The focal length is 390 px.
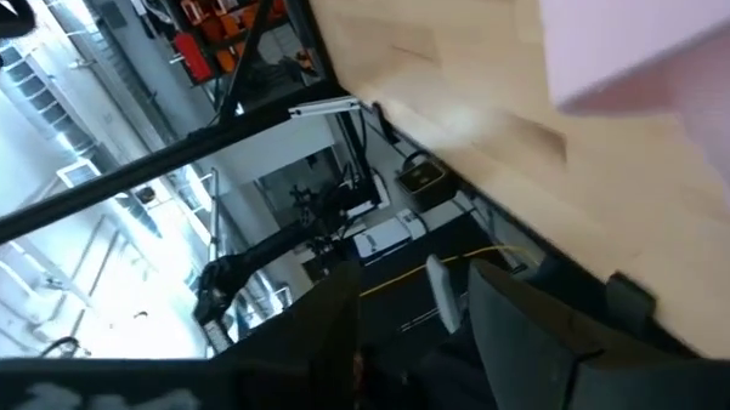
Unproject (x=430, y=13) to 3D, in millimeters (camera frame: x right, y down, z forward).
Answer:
(49, -142, 290)

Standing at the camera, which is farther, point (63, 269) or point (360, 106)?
point (63, 269)

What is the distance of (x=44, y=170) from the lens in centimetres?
332.1

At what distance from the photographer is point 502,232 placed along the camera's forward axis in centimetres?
35.4

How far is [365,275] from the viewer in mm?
2557

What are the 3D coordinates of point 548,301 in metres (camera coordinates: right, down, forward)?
(0.036, 0.019, 0.076)

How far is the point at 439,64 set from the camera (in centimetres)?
31.7

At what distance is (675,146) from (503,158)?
14.1 centimetres

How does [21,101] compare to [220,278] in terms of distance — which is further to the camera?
[21,101]

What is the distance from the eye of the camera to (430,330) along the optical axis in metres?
2.219

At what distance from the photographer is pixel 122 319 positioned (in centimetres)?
343.7

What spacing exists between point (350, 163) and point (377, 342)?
5.154 feet

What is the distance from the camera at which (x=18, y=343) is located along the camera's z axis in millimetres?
2598

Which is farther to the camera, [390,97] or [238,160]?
[238,160]

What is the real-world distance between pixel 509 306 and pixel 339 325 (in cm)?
3.3

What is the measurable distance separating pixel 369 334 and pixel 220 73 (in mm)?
1928

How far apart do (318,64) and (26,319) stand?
315.1 centimetres

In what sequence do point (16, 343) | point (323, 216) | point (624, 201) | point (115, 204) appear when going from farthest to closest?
point (115, 204) > point (16, 343) > point (323, 216) > point (624, 201)

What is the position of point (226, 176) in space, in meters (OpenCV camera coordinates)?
(-1.905, -0.391, 5.433)

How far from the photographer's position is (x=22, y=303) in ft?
8.974

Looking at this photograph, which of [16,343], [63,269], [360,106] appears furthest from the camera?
[63,269]

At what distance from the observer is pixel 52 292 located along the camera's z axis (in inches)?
117.58
